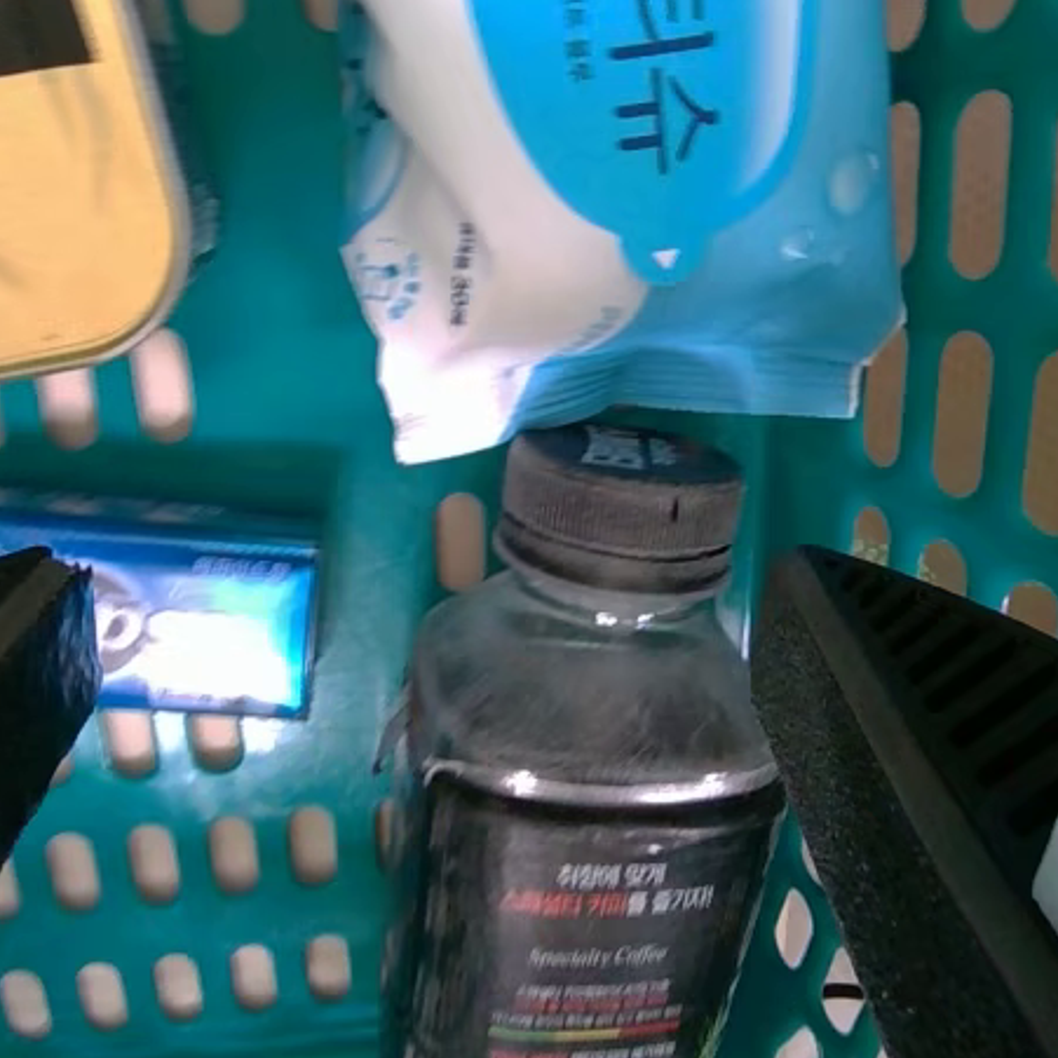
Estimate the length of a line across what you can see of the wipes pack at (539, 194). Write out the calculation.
Physical span ≈ 7.9 cm
Edge pixels: (349, 207), (887, 171)
Apparent span = √((887 − 349)² + (207 − 171)²) = 539 px
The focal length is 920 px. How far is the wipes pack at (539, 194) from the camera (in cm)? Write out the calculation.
Depth = focal length × physical span ÷ apparent span = 920 × 7.9 ÷ 539 = 13.5 cm
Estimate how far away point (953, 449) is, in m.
0.14
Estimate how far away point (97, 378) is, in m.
0.17
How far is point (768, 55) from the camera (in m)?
0.12
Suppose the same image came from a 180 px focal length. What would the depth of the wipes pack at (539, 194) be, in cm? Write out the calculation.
Depth = focal length × physical span ÷ apparent span = 180 × 7.9 ÷ 539 = 2.6 cm
